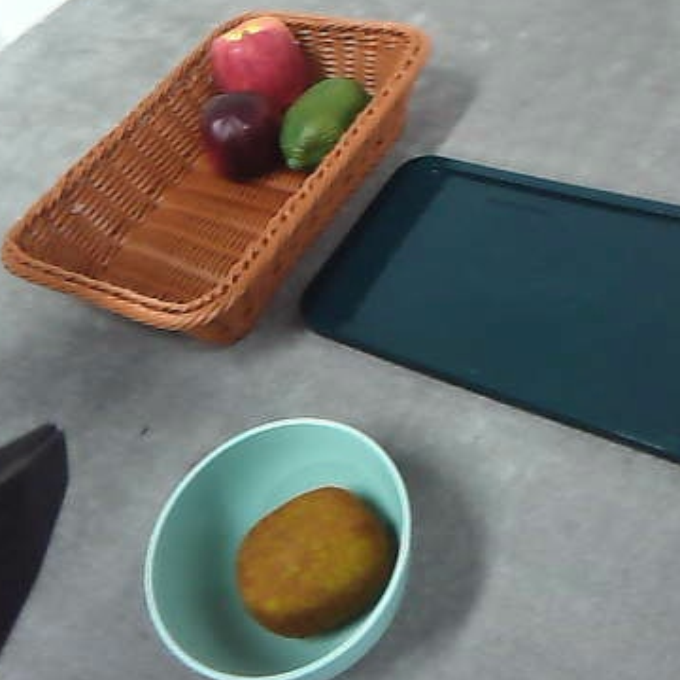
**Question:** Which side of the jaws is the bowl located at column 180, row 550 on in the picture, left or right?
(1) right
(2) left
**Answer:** (2) left

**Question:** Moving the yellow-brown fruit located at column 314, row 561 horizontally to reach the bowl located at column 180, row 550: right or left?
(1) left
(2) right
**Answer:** (1) left

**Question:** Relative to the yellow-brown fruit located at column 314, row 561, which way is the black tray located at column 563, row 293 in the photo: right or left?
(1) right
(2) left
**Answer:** (1) right

